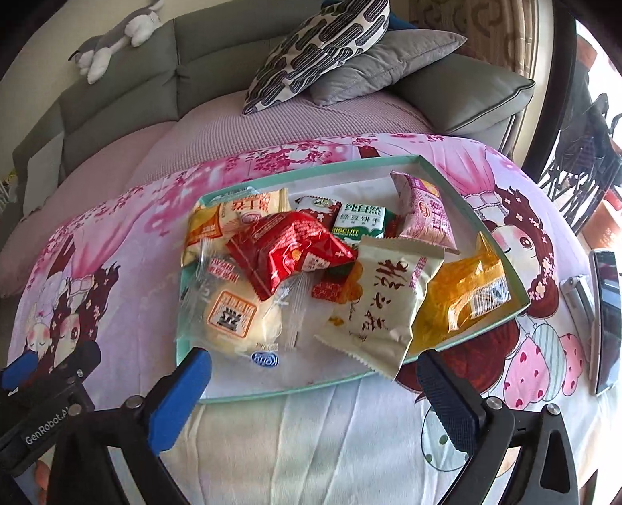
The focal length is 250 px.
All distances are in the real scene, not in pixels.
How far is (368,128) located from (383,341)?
417mm

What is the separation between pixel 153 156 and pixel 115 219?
233mm

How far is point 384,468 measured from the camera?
0.379 feet

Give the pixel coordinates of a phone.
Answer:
[606, 315]

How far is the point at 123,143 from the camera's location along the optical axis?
694 mm

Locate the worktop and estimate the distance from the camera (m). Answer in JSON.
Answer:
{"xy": [346, 435], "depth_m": 0.136}

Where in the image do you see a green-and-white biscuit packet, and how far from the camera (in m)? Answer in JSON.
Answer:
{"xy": [361, 221], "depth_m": 0.205}

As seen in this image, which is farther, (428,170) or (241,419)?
(428,170)

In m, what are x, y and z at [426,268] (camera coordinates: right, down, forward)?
(0.073, 0.009, 0.144)

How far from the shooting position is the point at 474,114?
0.370m

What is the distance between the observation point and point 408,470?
111 millimetres

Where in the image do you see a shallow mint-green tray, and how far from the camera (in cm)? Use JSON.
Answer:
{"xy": [465, 231], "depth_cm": 22.5}

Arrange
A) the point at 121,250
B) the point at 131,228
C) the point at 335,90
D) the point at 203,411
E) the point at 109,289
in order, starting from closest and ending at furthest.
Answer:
1. the point at 203,411
2. the point at 109,289
3. the point at 121,250
4. the point at 131,228
5. the point at 335,90

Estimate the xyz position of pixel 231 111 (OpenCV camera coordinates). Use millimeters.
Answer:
(-198, -362, 527)

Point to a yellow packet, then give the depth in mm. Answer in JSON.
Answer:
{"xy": [464, 299], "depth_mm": 144}

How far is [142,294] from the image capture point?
232mm

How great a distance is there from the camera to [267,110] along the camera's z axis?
48.4 centimetres

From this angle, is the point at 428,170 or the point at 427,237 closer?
the point at 427,237

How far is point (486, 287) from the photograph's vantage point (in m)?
0.143

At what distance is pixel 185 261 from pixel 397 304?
6.93 inches

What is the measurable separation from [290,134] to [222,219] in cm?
30.8

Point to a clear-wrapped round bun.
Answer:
(237, 319)

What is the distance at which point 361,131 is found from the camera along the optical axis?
1.376ft
